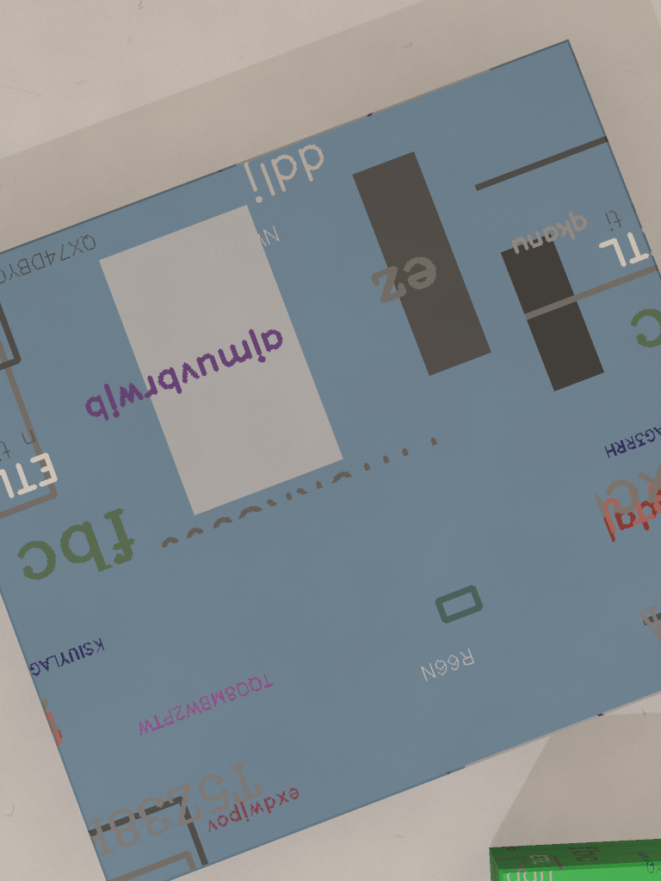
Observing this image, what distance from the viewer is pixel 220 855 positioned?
1.313 feet

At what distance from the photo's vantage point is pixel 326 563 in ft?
1.324

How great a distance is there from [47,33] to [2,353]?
9.8 centimetres

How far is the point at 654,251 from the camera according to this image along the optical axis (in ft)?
1.419

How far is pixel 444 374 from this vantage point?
1.331ft

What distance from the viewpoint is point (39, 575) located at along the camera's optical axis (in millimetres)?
404

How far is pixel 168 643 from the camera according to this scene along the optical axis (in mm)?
403

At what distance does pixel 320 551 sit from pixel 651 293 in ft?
0.366

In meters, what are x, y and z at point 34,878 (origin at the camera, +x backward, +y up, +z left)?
(-0.425, -0.122, 0.082)

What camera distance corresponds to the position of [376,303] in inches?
16.01

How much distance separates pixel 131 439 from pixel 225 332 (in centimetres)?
3.8

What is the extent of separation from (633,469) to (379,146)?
0.110 metres

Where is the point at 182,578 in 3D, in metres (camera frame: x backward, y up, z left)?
(-0.403, -0.036, 0.039)

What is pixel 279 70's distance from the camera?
1.427ft

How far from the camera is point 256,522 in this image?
1.326 ft

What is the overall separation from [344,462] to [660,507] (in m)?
0.084

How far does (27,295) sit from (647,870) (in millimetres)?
222

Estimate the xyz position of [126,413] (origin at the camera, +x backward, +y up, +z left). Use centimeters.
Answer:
(-40.5, 0.7, 5.4)
